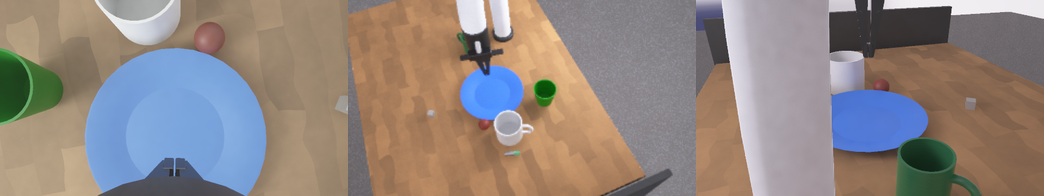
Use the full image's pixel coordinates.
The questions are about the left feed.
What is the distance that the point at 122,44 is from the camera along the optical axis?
29.6 centimetres

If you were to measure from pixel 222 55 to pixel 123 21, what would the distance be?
0.144m

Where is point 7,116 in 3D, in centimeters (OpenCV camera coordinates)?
(-19.3, 2.1, 24.7)

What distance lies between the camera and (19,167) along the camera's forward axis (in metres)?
0.300

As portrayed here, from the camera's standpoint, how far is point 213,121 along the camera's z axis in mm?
288

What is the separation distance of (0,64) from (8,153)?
0.133 metres

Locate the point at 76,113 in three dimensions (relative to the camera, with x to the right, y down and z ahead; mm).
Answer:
(-137, 22, 298)

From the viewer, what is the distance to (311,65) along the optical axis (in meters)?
0.288

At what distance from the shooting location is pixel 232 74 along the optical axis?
27.2 centimetres

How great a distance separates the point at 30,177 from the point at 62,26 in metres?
0.217

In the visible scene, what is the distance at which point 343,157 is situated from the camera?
28.6cm

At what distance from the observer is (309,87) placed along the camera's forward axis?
28.8 centimetres

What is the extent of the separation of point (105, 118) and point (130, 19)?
0.458ft

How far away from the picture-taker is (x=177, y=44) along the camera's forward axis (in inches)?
11.57
